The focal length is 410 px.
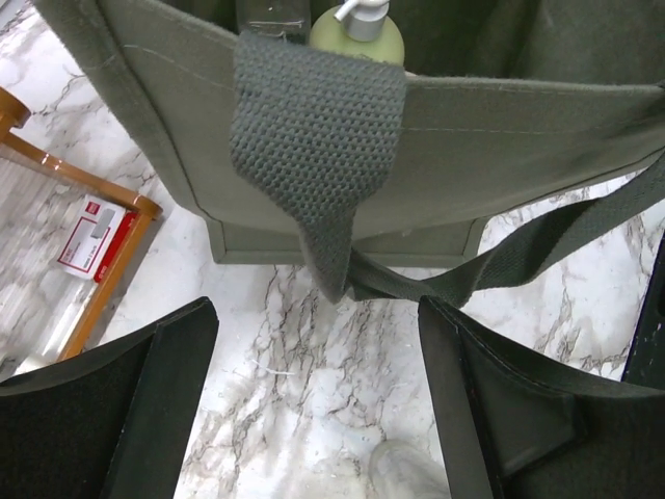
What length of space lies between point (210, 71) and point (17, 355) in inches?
13.23

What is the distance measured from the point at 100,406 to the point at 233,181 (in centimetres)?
14.5

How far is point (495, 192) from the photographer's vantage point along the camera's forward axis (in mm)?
200

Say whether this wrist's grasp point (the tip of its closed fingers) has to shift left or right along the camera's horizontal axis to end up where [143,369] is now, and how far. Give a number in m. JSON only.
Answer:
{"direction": "left", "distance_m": 0.037}

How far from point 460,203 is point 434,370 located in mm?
116

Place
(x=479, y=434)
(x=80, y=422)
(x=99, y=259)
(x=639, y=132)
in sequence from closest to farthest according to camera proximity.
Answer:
(x=80, y=422) → (x=479, y=434) → (x=639, y=132) → (x=99, y=259)

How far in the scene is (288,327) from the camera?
37.1 cm

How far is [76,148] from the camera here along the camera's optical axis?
38.5 centimetres

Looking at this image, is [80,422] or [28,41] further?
[28,41]

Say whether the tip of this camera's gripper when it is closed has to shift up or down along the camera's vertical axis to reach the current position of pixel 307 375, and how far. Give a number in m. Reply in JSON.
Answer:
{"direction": "down", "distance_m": 0.089}

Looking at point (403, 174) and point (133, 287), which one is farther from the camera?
point (133, 287)

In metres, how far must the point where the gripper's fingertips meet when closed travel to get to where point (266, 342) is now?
0.23

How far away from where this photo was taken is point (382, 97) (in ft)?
0.29

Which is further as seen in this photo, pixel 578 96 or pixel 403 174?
pixel 403 174

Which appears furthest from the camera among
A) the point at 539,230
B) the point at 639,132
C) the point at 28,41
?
the point at 28,41

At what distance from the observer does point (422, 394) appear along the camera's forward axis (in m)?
0.37

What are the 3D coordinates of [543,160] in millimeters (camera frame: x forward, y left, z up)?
(154, -79, 36)

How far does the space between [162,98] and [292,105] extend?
0.07 m

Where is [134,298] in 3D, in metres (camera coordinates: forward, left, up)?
(0.362, 0.180, -0.039)

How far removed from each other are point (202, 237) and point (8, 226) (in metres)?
0.17

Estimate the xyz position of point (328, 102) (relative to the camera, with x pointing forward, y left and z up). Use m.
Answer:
(0.089, 0.002, 0.033)

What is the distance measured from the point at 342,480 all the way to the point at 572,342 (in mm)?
255

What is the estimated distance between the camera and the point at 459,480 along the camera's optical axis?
10.4 centimetres

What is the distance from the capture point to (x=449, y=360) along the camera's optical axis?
111 millimetres

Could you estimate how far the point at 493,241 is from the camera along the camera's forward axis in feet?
1.35

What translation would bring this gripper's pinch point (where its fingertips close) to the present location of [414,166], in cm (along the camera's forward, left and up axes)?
(0.4, -3.6, 5.2)

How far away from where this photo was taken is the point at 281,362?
36.4 centimetres
